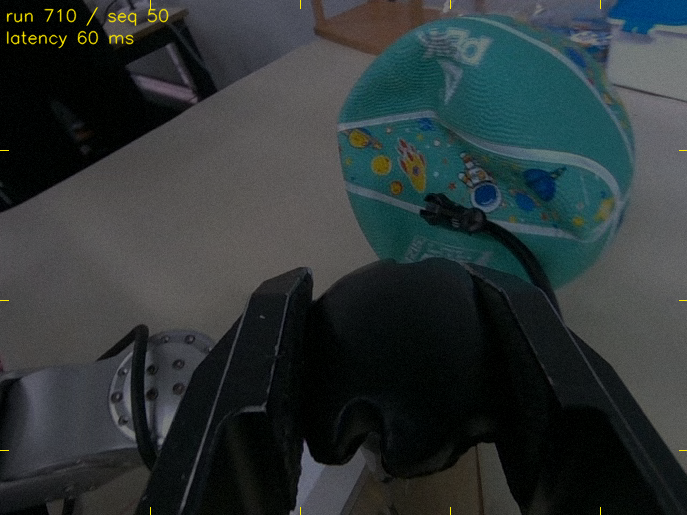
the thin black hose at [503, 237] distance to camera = 218 millimetres.
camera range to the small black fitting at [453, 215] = 237 millimetres.
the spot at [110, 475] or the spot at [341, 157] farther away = The spot at [341, 157].
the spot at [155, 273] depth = 393 millimetres.
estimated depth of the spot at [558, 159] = 204 millimetres.
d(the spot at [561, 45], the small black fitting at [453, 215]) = 98 millimetres.
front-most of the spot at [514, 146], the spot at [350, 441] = The spot at [350, 441].
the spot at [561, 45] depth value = 204 millimetres.
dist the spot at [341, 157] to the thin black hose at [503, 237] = 120 millimetres.
